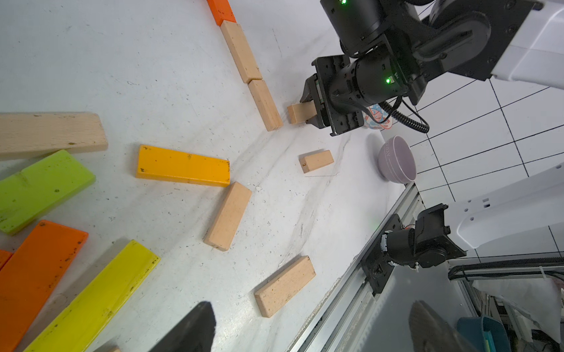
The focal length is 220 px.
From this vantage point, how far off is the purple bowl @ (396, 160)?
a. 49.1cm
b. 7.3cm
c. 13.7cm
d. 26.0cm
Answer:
a
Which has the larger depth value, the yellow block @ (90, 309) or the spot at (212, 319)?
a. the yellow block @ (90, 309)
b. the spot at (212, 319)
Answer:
a
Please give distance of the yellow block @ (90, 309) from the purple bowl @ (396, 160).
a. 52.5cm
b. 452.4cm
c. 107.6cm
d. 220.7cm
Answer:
a
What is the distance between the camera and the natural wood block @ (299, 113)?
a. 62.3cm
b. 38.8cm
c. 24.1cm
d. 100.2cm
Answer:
b
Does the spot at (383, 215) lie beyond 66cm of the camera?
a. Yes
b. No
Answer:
b
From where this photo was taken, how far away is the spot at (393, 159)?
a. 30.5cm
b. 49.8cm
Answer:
b
